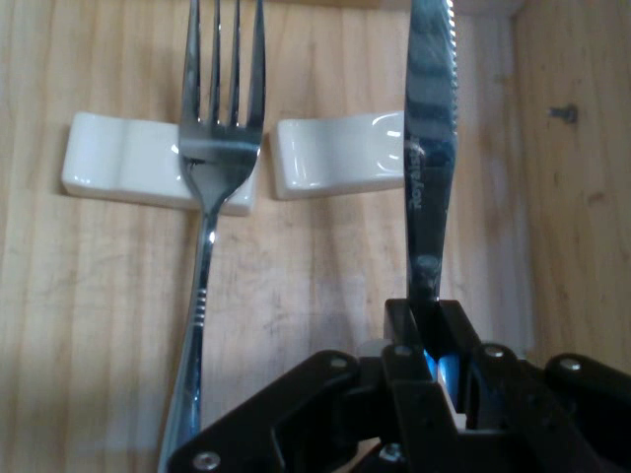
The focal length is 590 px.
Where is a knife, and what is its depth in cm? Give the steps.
Pixel: (430, 168)
Endpoints: (403, 151), (455, 151)
Size in the image = 455 − 403 = 52 px
Actual size ≈ 1.4 cm
Distance from the camera = focal length × actual size ÷ size in the image = 590 × 1.4 ÷ 52 = 15.9 cm
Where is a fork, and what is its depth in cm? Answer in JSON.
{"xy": [219, 148], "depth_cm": 24.0}
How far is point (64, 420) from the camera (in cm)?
23.5
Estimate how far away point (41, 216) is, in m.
0.249
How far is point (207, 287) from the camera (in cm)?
25.3
